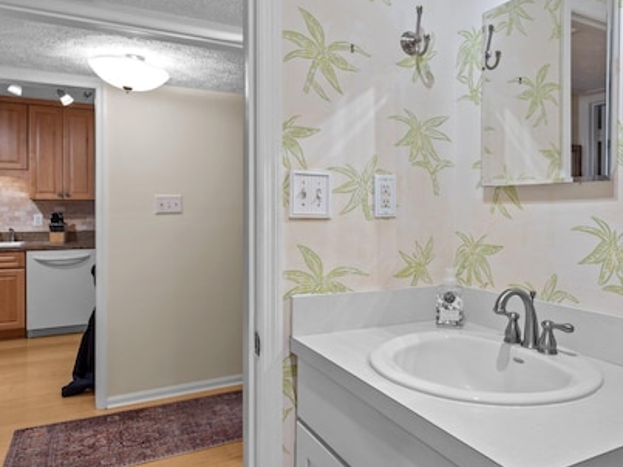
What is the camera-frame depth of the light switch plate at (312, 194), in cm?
130.4
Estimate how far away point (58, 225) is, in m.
4.965
